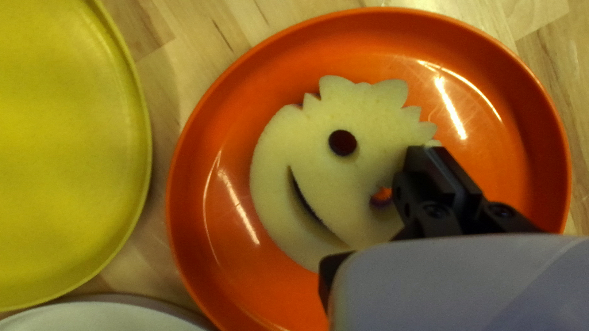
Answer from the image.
The yellow plate at [62, 153] has a depth from the camera of 8 inches.
By my estimate, the sponge at [350, 184] is 6 inches from the camera.
Measured from the camera, the surface at [150, 312] sits behind the surface at [399, 54] by 2 inches.
The surface at [167, 273] lies at roughly 9 inches from the camera.
